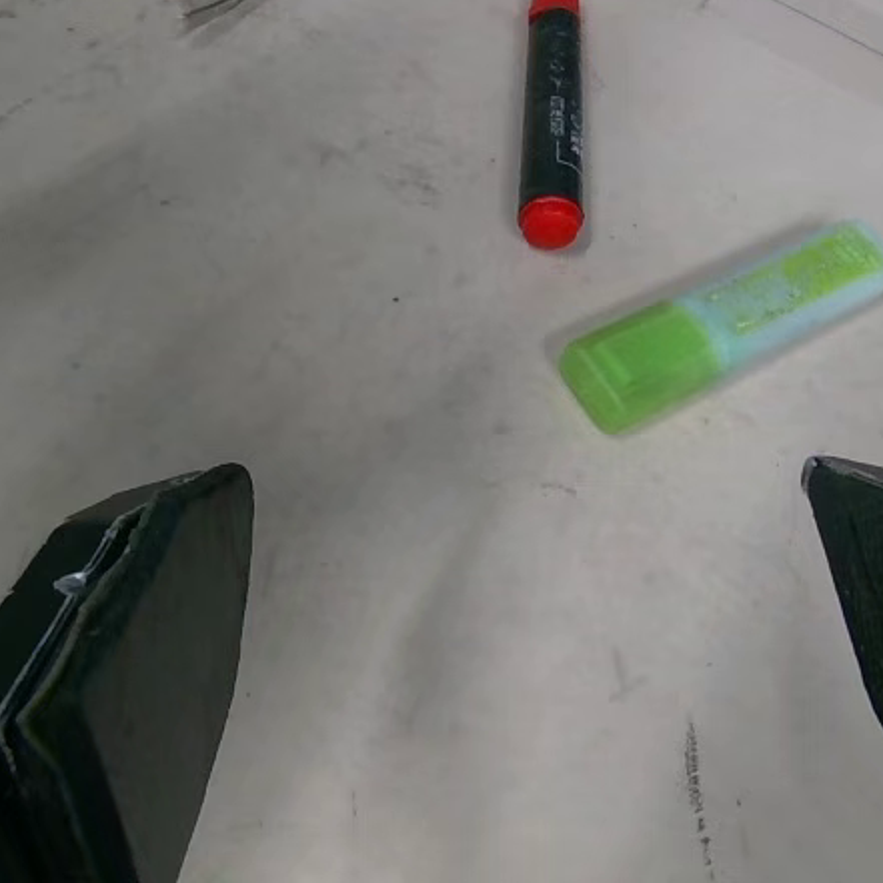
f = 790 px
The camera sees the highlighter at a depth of 205 millimetres.
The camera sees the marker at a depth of 235 millimetres.
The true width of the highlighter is 27 millimetres.
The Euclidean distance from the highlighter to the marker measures 86 millimetres.
